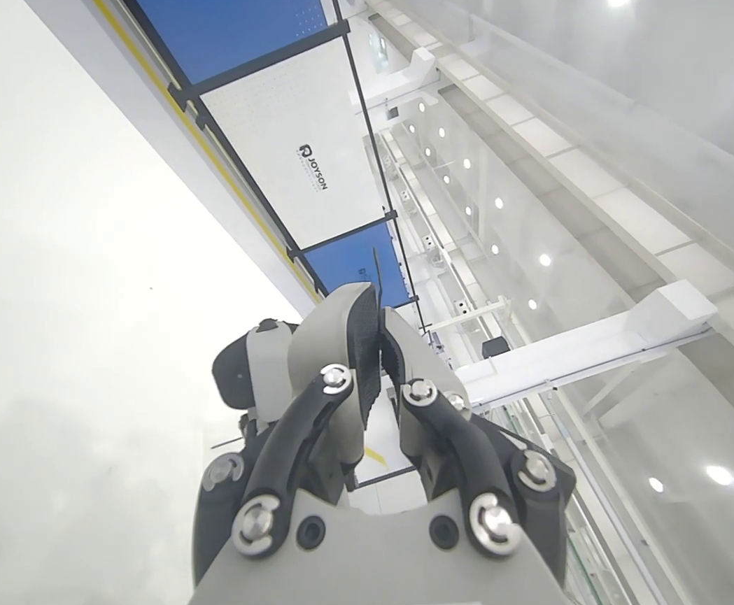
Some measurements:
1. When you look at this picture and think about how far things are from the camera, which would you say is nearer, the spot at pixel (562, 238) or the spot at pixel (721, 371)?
The spot at pixel (721, 371) is the nearer one.
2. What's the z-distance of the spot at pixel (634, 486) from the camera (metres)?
It's roughly 4.91 m from the lens.
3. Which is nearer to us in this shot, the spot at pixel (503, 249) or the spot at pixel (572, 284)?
The closer one is the spot at pixel (572, 284).
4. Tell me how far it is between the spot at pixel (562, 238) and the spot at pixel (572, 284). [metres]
Just about 0.81 m.
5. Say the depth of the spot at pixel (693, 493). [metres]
That's 3.98 m.
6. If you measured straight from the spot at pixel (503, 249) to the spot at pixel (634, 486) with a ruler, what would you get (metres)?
Straight line: 4.86 m.
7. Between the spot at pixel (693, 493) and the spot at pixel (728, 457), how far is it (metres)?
That's roughly 0.91 m.
